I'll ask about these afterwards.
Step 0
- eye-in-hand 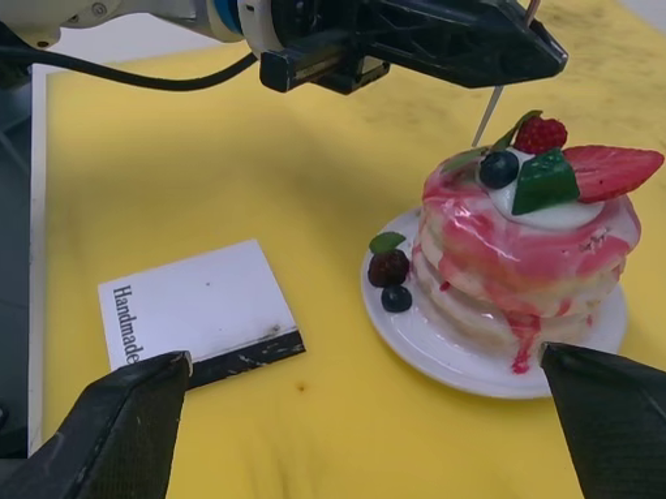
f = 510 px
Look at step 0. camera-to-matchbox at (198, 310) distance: 24.5 cm.
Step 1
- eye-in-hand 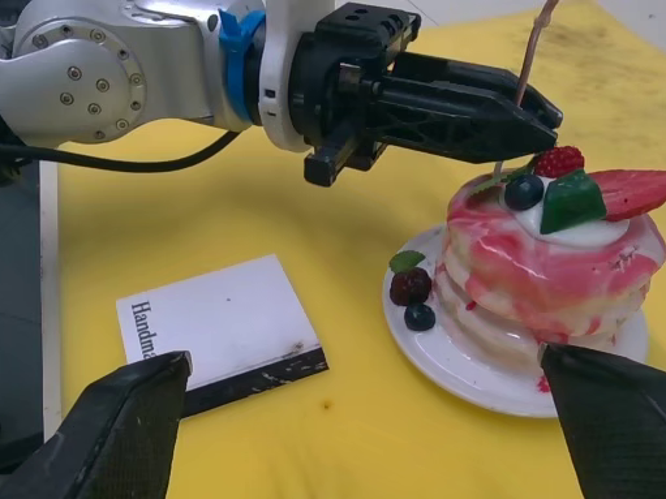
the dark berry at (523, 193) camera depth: 19.3 cm.
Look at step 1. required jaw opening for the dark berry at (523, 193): 1.5 cm.
